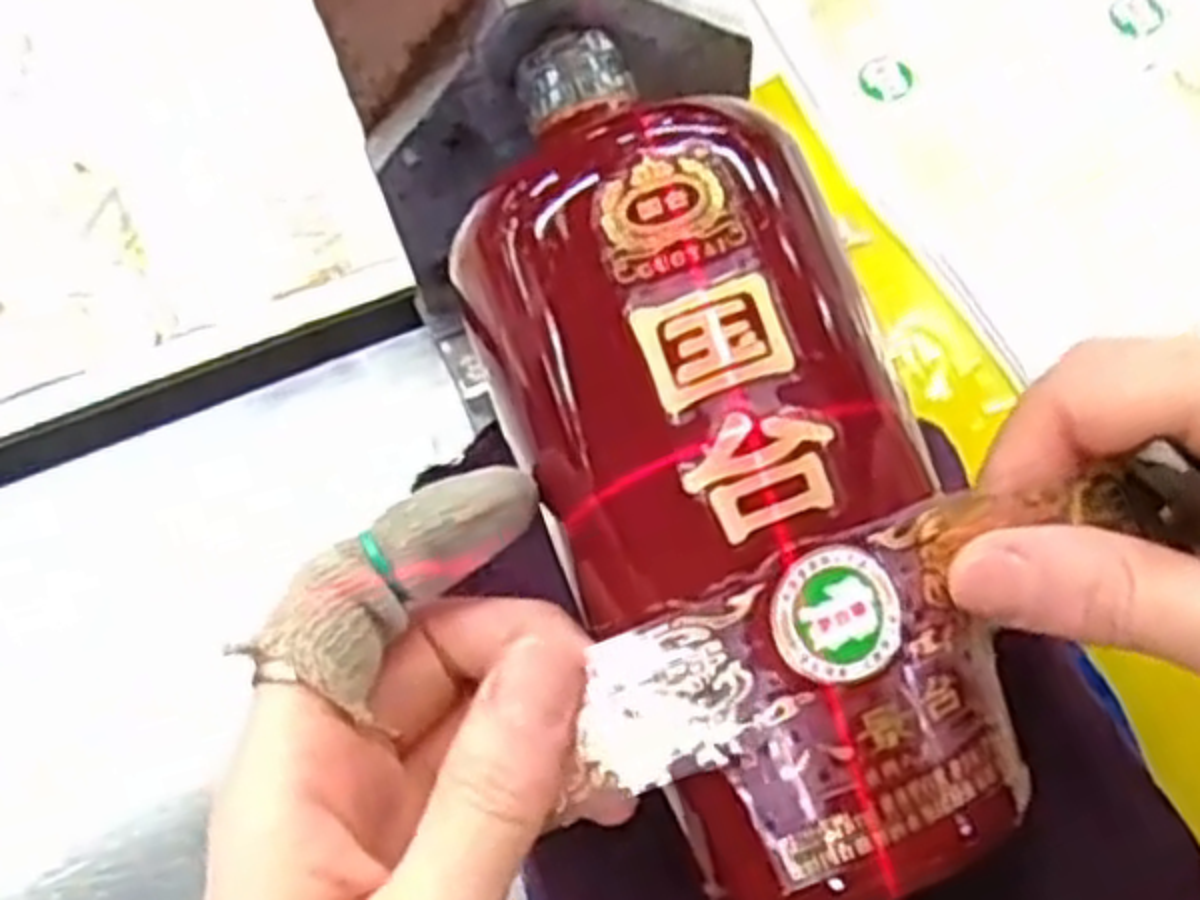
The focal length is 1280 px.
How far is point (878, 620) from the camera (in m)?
0.238
